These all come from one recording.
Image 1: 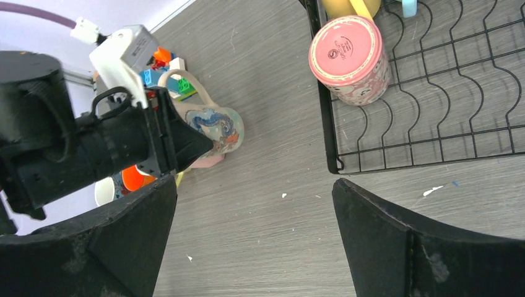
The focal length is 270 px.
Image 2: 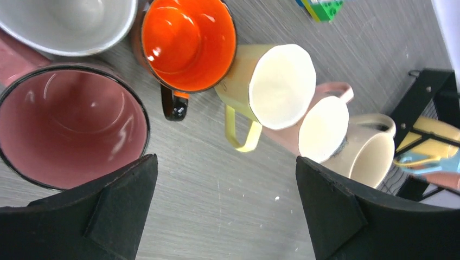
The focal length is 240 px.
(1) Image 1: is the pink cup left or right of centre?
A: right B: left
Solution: A
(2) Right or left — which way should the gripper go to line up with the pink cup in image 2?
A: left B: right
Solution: A
